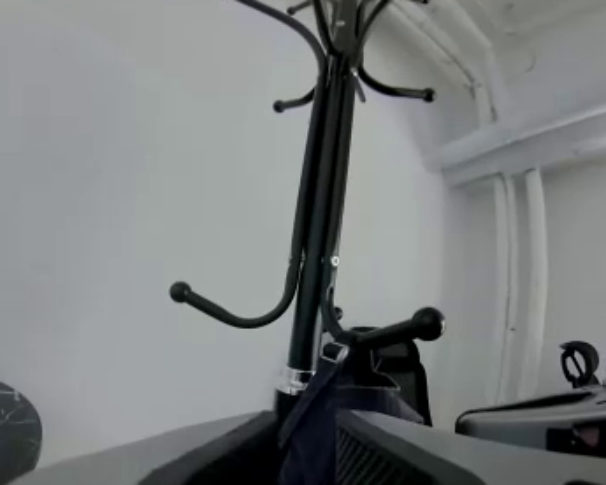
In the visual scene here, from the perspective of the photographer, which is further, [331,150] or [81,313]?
[81,313]

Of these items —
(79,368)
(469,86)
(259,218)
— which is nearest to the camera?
(79,368)

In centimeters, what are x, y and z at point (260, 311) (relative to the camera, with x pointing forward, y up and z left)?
(89.6, -24.1, 14.9)

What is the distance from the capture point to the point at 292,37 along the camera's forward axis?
1.178m

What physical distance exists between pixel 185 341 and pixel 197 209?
1.411 ft

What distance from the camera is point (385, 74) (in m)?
1.428

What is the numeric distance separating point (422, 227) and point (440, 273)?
0.290 m

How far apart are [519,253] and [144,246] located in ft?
5.601

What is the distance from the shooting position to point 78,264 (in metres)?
0.645

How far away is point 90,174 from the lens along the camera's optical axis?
69.9cm

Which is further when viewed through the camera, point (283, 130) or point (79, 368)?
point (283, 130)

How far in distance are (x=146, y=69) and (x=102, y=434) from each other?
1.251 metres

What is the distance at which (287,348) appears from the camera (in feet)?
3.001

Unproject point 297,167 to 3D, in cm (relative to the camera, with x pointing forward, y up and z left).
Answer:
(106.5, 30.2, 2.1)

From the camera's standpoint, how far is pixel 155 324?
0.724 meters

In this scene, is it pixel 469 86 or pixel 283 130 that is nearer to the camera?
pixel 283 130

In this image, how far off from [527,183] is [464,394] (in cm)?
125.4

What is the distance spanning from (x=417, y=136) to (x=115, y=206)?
156.0 centimetres

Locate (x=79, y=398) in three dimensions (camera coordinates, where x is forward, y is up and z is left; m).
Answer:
(0.564, -0.437, 0.671)

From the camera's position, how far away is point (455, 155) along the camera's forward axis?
140.8cm

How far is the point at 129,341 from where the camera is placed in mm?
676

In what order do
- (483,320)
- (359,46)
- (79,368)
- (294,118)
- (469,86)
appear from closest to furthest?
(359,46) → (79,368) → (294,118) → (483,320) → (469,86)

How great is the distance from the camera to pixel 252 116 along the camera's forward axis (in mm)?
1003
